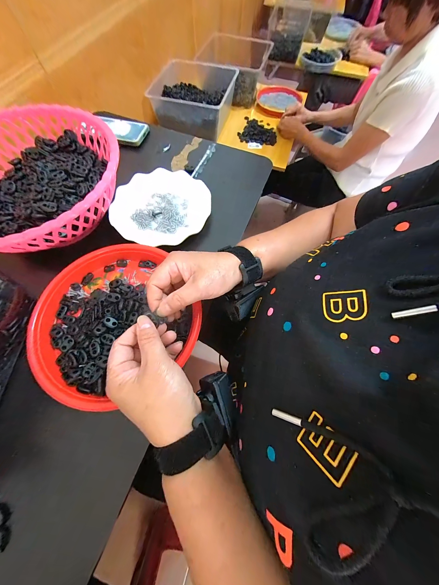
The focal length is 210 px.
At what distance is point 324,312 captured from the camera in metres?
0.190

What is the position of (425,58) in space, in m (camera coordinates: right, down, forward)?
(0.537, -0.614, 0.515)

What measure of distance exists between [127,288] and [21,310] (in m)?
0.146

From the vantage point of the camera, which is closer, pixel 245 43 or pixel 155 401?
pixel 155 401

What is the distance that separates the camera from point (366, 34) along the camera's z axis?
44.32 inches

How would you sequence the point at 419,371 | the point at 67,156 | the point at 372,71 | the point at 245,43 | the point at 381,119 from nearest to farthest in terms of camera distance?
1. the point at 419,371
2. the point at 67,156
3. the point at 381,119
4. the point at 245,43
5. the point at 372,71

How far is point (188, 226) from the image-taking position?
38.4cm

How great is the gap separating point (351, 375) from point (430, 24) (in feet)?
3.239

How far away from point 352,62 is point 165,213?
1558 mm

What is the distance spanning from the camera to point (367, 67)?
3.524 ft

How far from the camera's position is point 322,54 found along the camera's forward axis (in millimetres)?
1057

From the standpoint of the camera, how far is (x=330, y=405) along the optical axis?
15.9 centimetres

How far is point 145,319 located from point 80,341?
14.0 cm

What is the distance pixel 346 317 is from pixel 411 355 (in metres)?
0.047

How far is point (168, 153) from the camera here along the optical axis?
18.63 inches

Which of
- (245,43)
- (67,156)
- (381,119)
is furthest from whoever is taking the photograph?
(245,43)

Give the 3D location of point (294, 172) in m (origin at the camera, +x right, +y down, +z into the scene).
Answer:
(0.342, -0.550, 0.920)

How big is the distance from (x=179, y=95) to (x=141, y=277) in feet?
2.912

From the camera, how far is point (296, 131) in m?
0.855

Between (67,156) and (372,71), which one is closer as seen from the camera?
(67,156)

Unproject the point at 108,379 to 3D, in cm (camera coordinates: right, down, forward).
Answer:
(-10.7, 8.3, 20.0)

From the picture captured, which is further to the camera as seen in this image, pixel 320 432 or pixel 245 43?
pixel 245 43

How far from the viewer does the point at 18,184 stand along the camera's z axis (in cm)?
35.0
